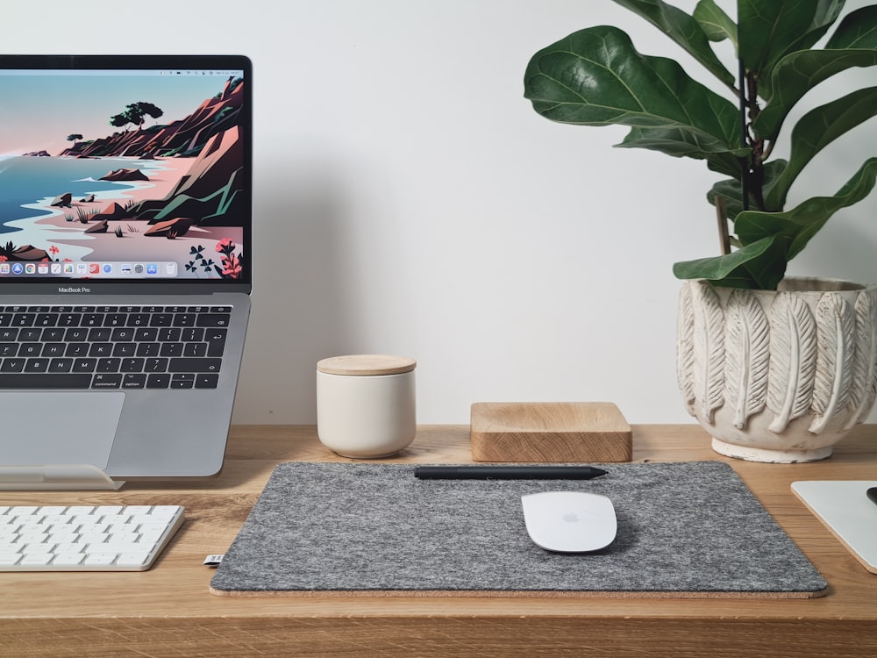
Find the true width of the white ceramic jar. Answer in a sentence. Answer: The white ceramic jar measures 3.0 inches across.
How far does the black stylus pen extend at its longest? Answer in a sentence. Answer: The longest side of the black stylus pen is approximately 5.6 inches.
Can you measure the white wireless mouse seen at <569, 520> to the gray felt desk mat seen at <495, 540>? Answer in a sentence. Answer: The distance of the white wireless mouse seen at <569, 520> from the gray felt desk mat seen at <495, 540> is about 2.0 inches.
